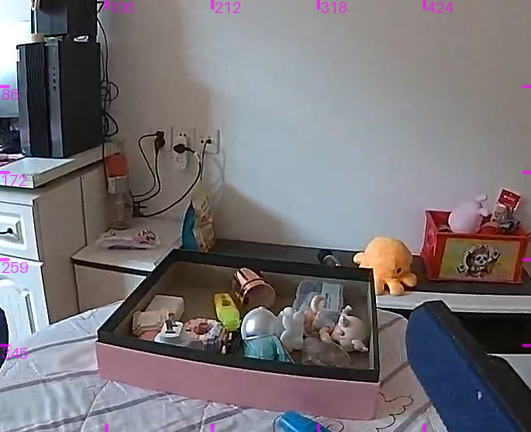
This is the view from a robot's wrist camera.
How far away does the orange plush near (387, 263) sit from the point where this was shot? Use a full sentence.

The estimated depth of the orange plush near (387, 263) from the camera is 1.35 m.

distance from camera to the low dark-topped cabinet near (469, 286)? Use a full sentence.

The low dark-topped cabinet near (469, 286) is at a depth of 1.38 m.

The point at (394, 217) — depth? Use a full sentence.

The estimated depth of the point at (394, 217) from the camera is 1.61 m.

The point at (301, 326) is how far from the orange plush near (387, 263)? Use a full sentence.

The Euclidean distance from the orange plush near (387, 263) to the point at (301, 326) measures 0.89 m.

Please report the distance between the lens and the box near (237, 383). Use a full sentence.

The camera sees the box near (237, 383) at a depth of 0.44 m.

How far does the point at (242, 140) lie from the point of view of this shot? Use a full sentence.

Seen from the camera, the point at (242, 140) lies at a depth of 1.62 m.

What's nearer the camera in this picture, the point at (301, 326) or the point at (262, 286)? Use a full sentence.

Of the point at (301, 326) and the point at (262, 286), the lower depth value goes to the point at (301, 326).

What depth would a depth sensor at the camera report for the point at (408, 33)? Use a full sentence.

The z-distance from the camera to the point at (408, 33) is 1.44 m.

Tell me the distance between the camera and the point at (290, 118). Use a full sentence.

From the viewpoint of this photo, the point at (290, 118) is 1.57 m away.

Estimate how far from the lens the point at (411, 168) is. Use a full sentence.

The z-distance from the camera to the point at (411, 168) is 1.56 m.

